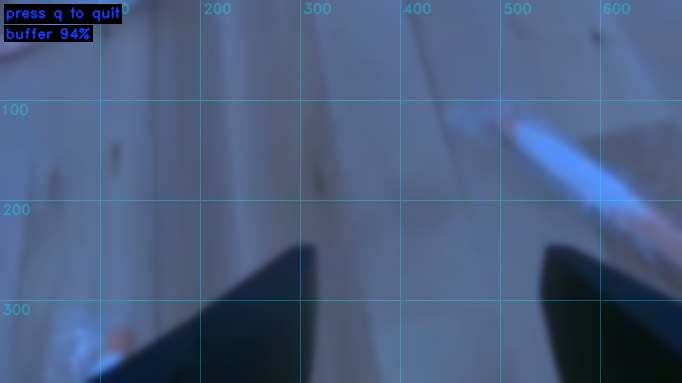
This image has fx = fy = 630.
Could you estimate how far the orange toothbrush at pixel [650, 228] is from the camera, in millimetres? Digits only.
223

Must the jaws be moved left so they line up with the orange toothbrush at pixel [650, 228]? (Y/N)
N.

